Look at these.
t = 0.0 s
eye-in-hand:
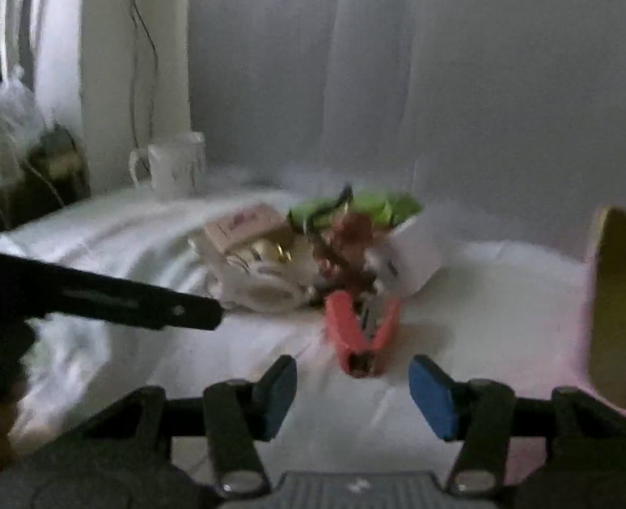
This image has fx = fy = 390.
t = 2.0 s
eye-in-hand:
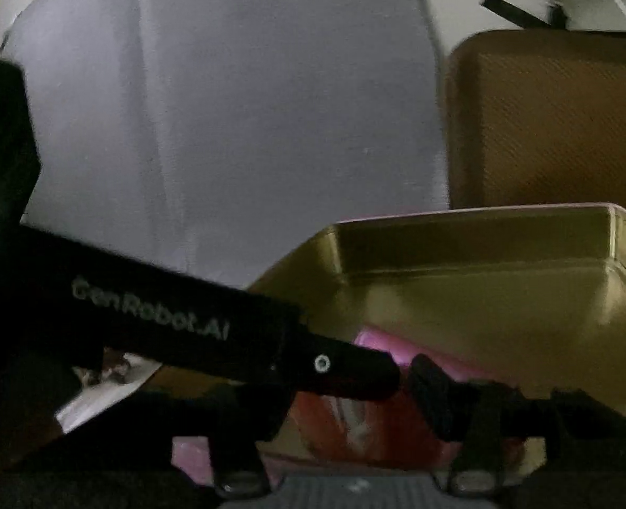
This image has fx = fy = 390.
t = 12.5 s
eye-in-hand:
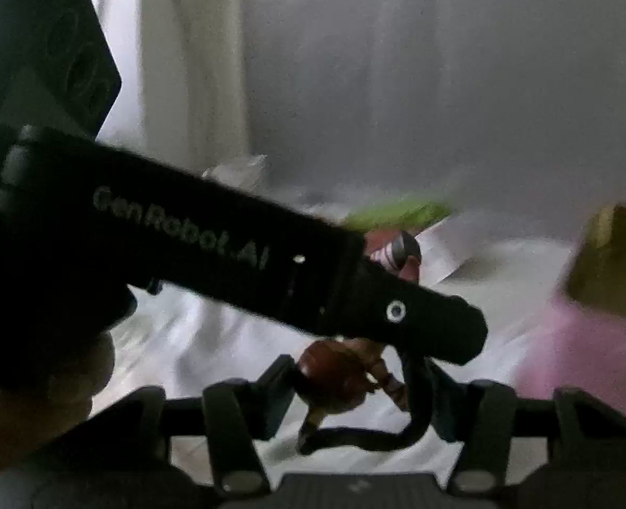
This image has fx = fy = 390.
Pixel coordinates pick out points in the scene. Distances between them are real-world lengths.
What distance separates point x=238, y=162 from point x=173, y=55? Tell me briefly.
~37.0 cm
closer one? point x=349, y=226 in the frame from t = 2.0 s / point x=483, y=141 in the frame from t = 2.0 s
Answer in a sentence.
Point x=483, y=141 in the frame from t = 2.0 s sits closer.
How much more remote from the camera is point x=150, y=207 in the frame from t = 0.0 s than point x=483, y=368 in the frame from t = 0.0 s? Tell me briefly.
Approximately 29.0 cm.
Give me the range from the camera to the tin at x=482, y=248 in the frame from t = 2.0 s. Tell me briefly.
Estimated at 35.7 cm.
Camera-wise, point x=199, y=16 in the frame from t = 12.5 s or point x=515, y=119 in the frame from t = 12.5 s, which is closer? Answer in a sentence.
I'd say point x=515, y=119 in the frame from t = 12.5 s.
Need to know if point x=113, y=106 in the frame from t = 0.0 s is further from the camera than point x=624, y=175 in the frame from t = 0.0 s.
yes
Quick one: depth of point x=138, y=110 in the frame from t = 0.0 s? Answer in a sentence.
I'd say 70.8 cm.
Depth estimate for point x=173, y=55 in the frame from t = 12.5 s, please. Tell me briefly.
Around 75.4 cm.
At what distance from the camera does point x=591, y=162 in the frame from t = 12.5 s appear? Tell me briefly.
Somewhere near 36.7 cm.
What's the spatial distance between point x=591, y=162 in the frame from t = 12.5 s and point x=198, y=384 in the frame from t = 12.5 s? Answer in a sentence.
I'd say 45.8 cm.
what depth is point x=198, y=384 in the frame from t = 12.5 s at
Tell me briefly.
About 23.7 cm.
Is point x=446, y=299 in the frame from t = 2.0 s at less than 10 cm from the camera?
no
